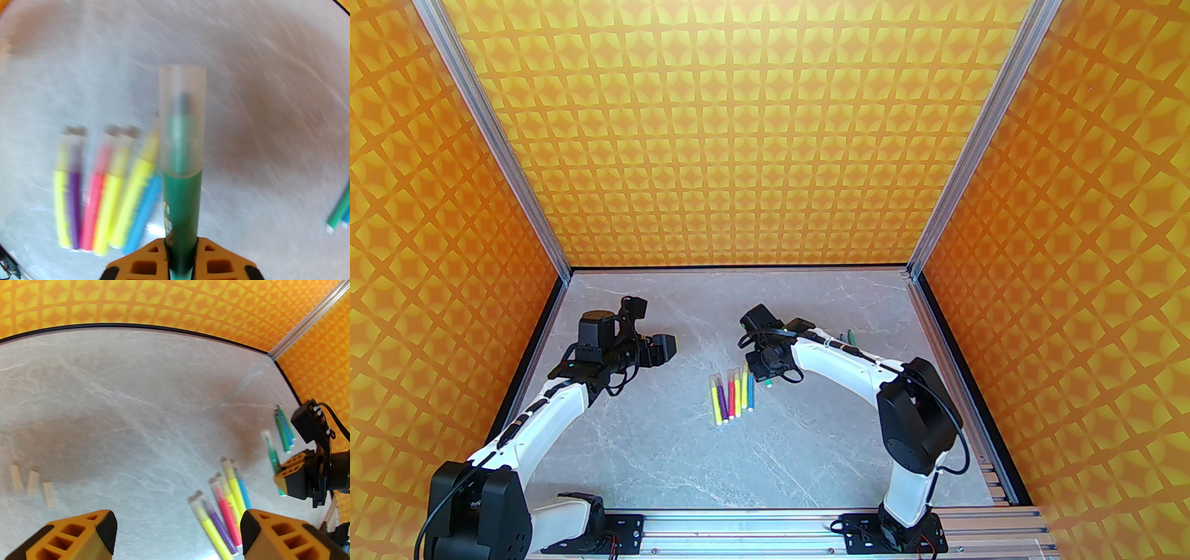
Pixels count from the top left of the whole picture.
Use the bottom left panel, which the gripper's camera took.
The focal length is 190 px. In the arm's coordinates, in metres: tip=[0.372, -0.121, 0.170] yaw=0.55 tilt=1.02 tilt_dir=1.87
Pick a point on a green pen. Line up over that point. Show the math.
Green pen: at (271, 451)
Going straight down, the gripper lands at: (120, 514)
Error right in the image ≈ 0.213 m
Error up in the image ≈ 0.085 m
Image right, in the arm's axes = (cos(yaw), sin(yaw)) = (cos(0.55), sin(0.55)) = (0.853, 0.523)
Image up, in the arm's axes = (-sin(yaw), cos(yaw)) = (-0.523, 0.853)
Move = error right · image right + error up · image up = 0.213 · (0.853, 0.523) + 0.085 · (-0.523, 0.853) = (0.137, 0.184) m
Target = tip + move = (0.372, -0.121) + (0.137, 0.184) = (0.509, 0.063) m
Distance to move = √(0.137² + 0.184²) = 0.229 m
Lined up before the move (within 0.02 m)? 0.229 ≥ 0.02, so no
